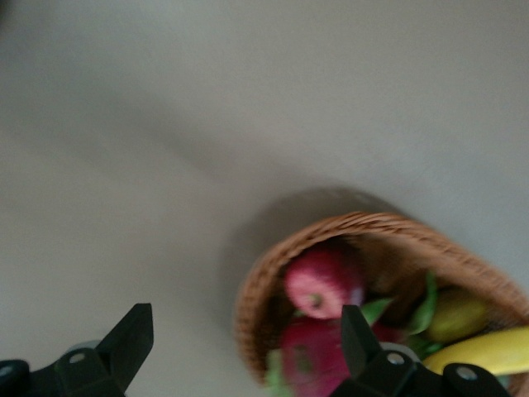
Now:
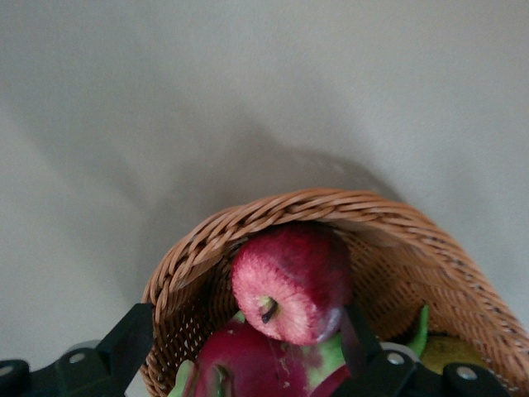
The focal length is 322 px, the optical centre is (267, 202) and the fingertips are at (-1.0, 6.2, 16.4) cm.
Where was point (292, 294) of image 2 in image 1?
[326, 288]
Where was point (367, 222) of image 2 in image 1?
[361, 230]
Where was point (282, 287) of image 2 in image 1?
[318, 285]
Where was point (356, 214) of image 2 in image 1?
[352, 228]
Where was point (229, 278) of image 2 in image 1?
[285, 289]
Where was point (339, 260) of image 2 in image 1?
[351, 257]
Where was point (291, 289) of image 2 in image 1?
[324, 285]
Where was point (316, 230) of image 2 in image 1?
[332, 243]
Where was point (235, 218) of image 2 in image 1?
[279, 252]
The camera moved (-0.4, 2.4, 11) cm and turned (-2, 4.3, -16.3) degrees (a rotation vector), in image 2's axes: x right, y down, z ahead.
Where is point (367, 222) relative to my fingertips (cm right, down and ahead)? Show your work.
In image 1: (361, 230)
Lens distortion: small
Without the rotation = (361, 230) rotated by (2, -4.3, 16.3) degrees = (326, 240)
Parallax in x = 326 − 367 = -41 px
Pixels from centre = 326 − 267 = 59 px
Depth = (focal length × move right − pixels from centre × move ahead) ÷ parallax = (322 × (-0.4) − 59 × 11) ÷ (-41) = (-128.8 − 649) ÷ (-41) = -777.8 ÷ (-41) = 19.0 cm
Right of the camera = (x − centre x) × depth ÷ focal length = (367 − 267) × 19.0 ÷ 322 = 5.9 cm
Down from the camera = (y − centre y) × depth ÷ focal length = (222 − 202) × 19.0 ÷ 322 = 1.2 cm
Offset = (right, down, depth) − fingertips = (5.9, 1.2, 19.0) − (-1.0, 6.2, 16.4) = (6.9, -5.0, 2.6) cm
Between the fingers? no
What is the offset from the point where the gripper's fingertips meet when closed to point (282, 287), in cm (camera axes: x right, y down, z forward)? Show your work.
In image 1: (318, 285)
Lens distortion: small, but the point shifts too little to triangulate reliably
Depth by eye ≈ 17.6 cm
Right of the camera = (x − centre x) × depth ÷ focal length = (282 − 267) × 17.6 ÷ 322 = 0.8 cm
Down from the camera = (y − centre y) × depth ÷ focal length = (287 − 202) × 17.6 ÷ 322 = 4.6 cm
Offset = (right, down, depth) − fingertips = (0.8, 4.6, 17.6) − (-1.0, 6.2, 16.4) = (1.8, -1.6, 1.2) cm
Between the fingers? maybe
